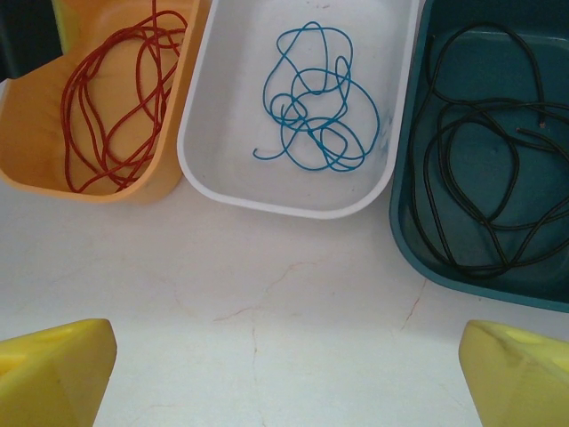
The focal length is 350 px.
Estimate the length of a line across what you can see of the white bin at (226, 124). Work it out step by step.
Real size ≈ 16.1 cm
Edges: (192, 82), (401, 115)
Apparent size = sqrt((401 - 192)^2 + (115 - 82)^2) = 212 px
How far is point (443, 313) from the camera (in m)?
0.274
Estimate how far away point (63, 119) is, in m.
0.347
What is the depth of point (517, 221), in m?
0.274
